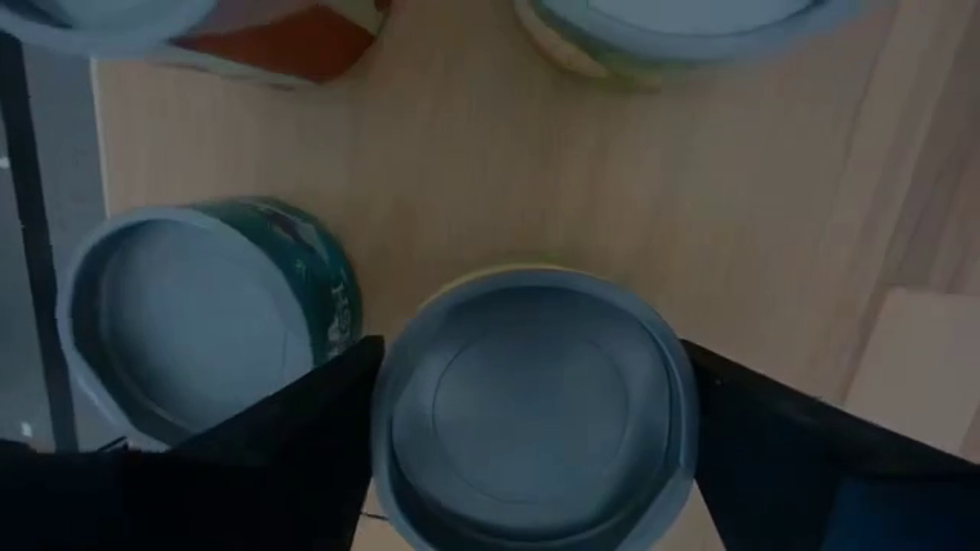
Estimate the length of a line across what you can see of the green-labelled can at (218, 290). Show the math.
Physical size ≈ 6.9 cm
Edge pixels: (75, 372), (328, 229)
Apparent size = √((328 − 75)² + (372 − 229)²) = 291 px
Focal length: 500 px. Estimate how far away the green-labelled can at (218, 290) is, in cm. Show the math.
Depth = focal length × physical size ÷ apparent size = 500 × 6.9 ÷ 291 = 11.9 cm
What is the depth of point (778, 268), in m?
0.170
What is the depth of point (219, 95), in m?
0.130
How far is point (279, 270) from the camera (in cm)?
10.6
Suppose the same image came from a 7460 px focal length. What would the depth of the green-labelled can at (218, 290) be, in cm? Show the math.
Depth = focal length × physical size ÷ apparent size = 7460 × 6.9 ÷ 291 = 176.9 cm
